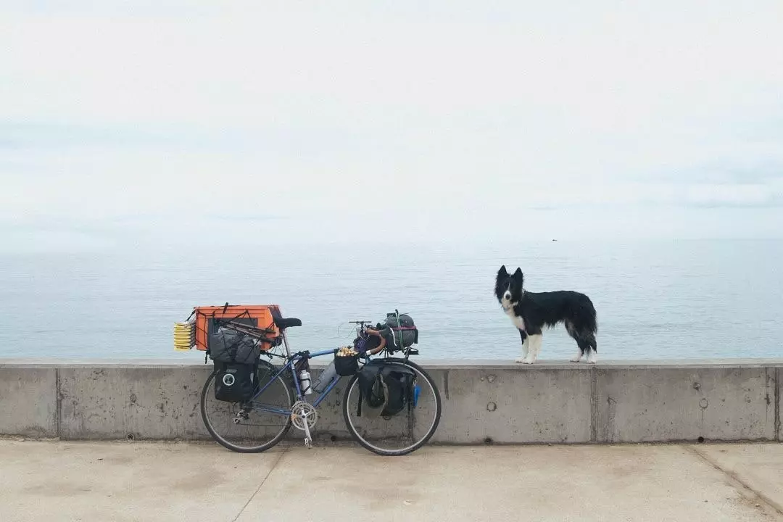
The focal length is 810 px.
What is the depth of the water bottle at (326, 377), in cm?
719.1
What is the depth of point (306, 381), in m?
7.164
